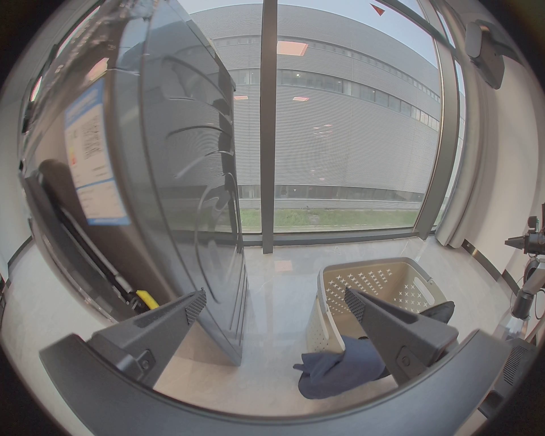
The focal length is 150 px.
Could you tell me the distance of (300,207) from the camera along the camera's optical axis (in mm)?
981

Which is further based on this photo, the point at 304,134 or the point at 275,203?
the point at 275,203

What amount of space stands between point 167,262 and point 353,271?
1.533ft

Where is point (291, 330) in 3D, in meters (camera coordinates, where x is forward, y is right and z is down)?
(0.514, 0.080, 0.462)

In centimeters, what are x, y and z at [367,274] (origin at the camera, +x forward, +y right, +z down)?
(41.8, 31.6, 18.9)

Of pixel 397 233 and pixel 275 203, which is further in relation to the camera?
pixel 397 233

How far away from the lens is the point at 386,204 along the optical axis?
1005mm

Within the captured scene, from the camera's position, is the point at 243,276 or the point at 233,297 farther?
the point at 243,276

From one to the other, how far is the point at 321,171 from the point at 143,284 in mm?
944

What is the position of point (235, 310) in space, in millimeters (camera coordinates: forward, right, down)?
(377, -107, 269)

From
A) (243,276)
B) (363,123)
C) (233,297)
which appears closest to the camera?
(233,297)

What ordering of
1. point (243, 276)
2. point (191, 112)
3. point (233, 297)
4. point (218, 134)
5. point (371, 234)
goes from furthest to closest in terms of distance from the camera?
point (371, 234) → point (243, 276) → point (233, 297) → point (218, 134) → point (191, 112)

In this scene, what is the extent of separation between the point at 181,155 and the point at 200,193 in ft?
0.215

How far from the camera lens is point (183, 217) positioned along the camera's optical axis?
153 mm

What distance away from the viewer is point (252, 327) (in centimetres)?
52.2

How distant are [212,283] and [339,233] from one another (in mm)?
1037

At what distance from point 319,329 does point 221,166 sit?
0.478 metres

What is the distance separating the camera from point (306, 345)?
45.3 centimetres

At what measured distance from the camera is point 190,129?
152 mm

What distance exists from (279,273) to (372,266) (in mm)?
510

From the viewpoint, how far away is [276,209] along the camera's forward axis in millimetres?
976

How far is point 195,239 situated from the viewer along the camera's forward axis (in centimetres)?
18.1

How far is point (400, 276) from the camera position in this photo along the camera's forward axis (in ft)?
1.345
